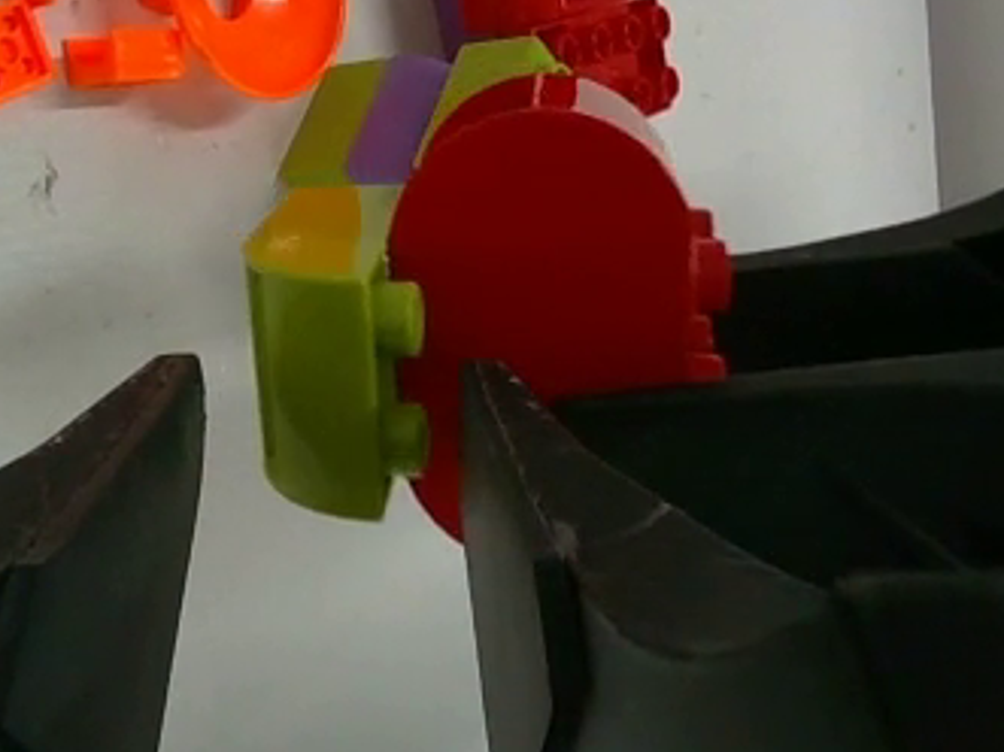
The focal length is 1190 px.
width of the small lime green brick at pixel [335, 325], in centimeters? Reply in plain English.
That'd be about 2.0 cm.
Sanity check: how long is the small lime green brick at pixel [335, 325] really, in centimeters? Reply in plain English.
About 4.5 cm, I think.
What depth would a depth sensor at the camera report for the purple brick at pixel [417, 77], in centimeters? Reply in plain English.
Approximately 25.5 cm.
